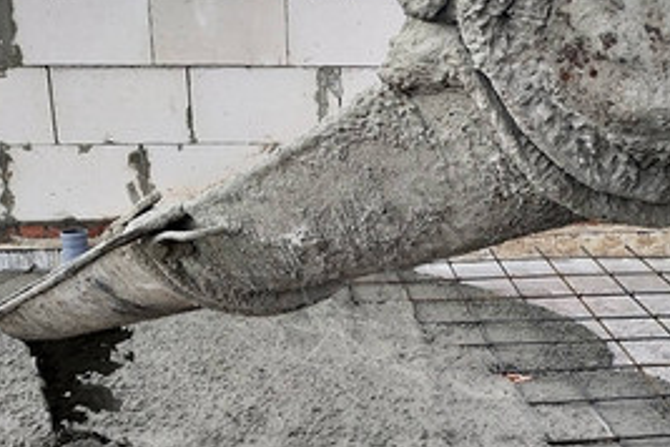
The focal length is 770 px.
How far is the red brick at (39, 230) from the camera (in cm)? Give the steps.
Opposite edges: (16, 229), (62, 229)
True span ≈ 20.7 cm
Apparent span = 62 − 16 = 46 px
Distance = focal length × true span ÷ apparent span = 770 × 20.7 ÷ 46 = 346.5 cm
